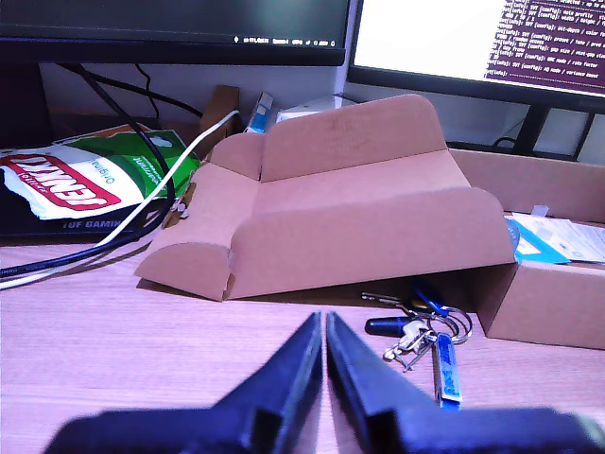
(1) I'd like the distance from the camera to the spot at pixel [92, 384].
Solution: About 25 cm
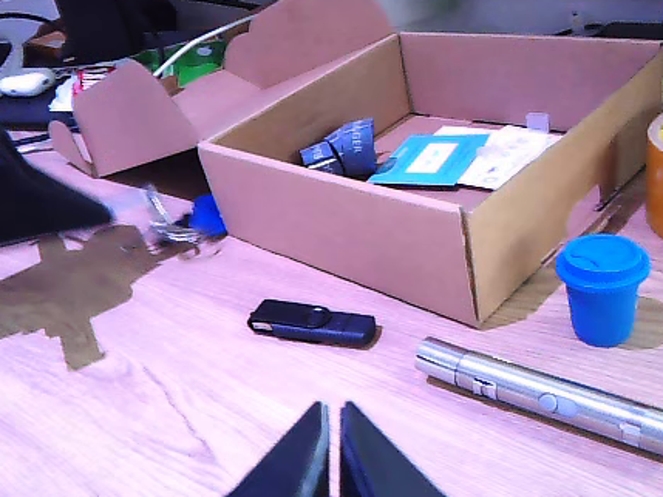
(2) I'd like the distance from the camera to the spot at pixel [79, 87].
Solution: About 78 cm
